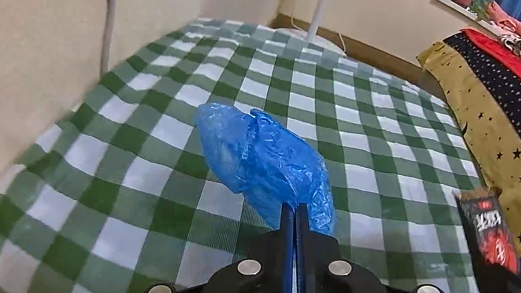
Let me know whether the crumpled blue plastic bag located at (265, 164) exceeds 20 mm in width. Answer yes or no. yes
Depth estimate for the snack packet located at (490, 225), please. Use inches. ~5.9 in
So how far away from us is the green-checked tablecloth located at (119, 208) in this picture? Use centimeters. ~17.1 cm
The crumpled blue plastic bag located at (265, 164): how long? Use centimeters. ~9.1 cm
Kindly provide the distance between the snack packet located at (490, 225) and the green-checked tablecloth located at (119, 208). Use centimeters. ~25.3 cm
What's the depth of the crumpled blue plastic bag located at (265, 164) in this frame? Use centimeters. ~12.5 cm
